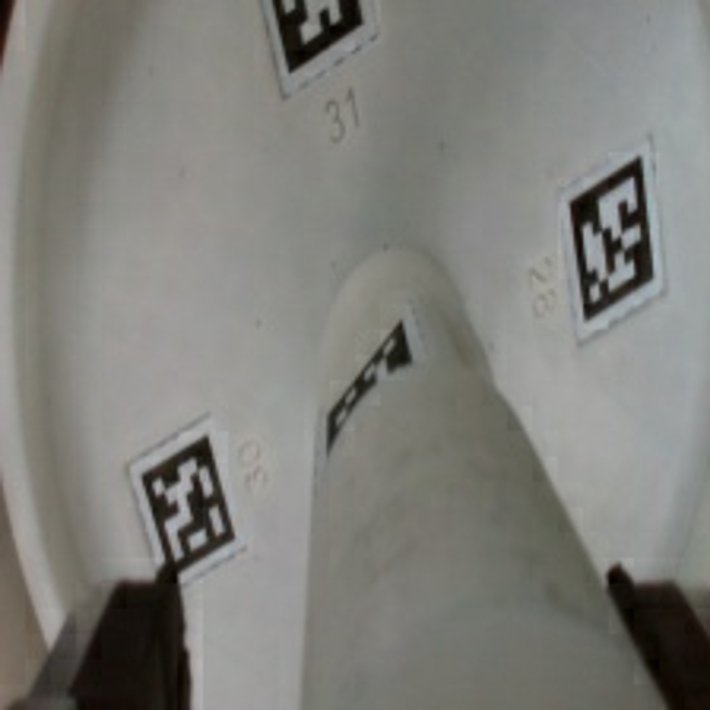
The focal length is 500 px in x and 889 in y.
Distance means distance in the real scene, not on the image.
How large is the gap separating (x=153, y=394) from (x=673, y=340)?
0.151m

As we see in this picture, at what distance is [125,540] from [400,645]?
125 mm

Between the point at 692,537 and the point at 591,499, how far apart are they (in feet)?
0.110

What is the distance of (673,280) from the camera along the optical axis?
144 mm

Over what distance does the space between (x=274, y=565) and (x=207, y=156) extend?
0.232 ft

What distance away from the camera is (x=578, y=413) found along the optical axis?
150 millimetres

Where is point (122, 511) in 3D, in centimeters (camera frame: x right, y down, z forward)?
(-7.0, 2.7, 14.8)

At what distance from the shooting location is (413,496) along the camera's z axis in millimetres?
62

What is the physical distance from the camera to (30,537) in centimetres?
13.7

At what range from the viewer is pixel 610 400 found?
0.150 metres

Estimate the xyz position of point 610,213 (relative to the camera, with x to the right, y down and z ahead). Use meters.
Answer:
(0.070, -0.021, 0.140)

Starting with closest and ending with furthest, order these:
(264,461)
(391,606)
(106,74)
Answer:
(391,606)
(106,74)
(264,461)

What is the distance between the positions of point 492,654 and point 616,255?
11.7 centimetres

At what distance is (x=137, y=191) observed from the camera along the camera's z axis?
0.435 ft

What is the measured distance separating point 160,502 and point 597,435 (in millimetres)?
131

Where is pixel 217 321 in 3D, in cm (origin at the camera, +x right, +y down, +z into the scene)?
(-4.0, -0.4, 14.0)

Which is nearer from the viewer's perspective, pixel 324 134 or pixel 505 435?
pixel 505 435

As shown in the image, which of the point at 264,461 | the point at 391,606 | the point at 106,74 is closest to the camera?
the point at 391,606

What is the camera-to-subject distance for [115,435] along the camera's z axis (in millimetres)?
144

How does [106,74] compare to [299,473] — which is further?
[299,473]

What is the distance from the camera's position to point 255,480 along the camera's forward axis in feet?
0.488

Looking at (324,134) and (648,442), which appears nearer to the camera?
(324,134)

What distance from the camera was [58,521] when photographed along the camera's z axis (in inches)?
5.65
